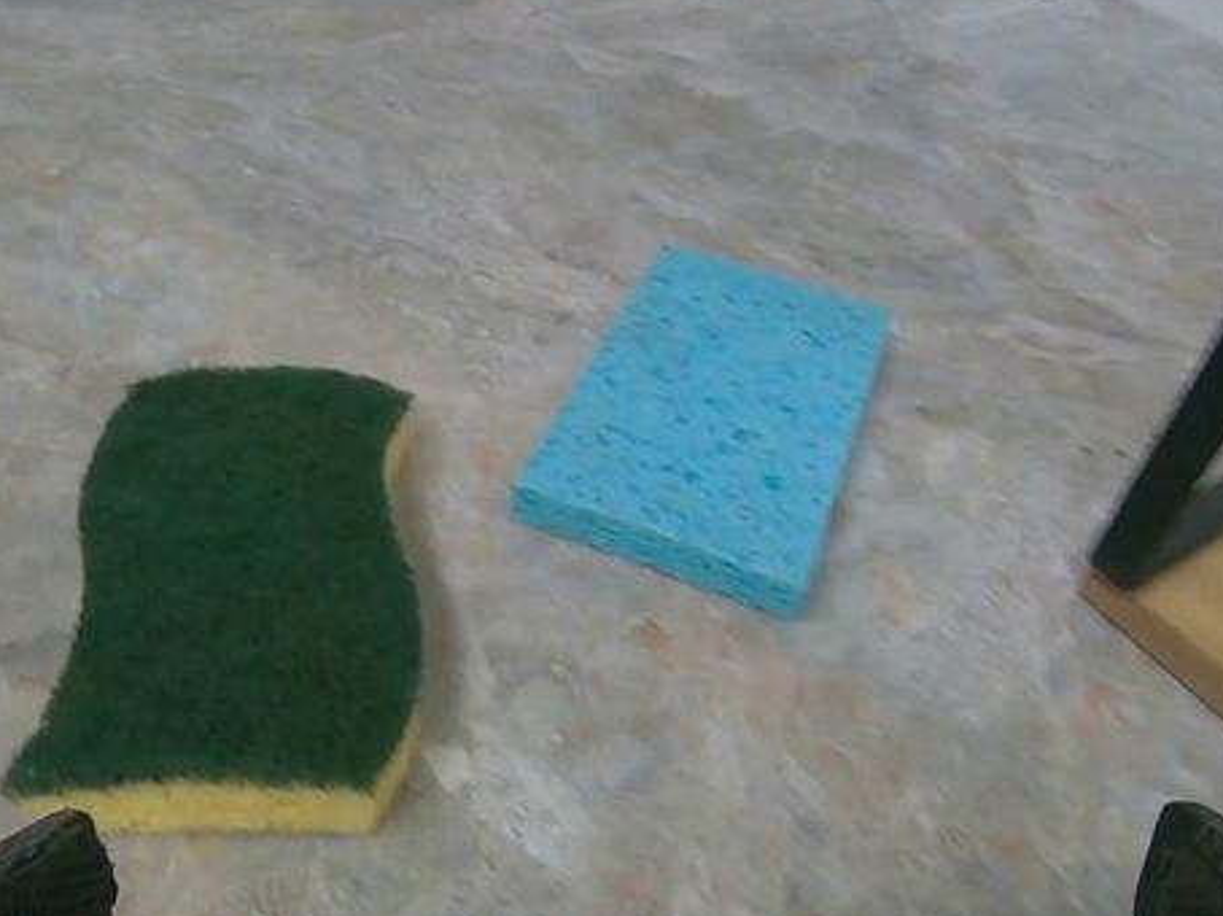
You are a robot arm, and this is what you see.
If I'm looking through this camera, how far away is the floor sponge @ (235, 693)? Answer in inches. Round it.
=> 8 in
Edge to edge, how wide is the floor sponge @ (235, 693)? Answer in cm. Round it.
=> 7 cm
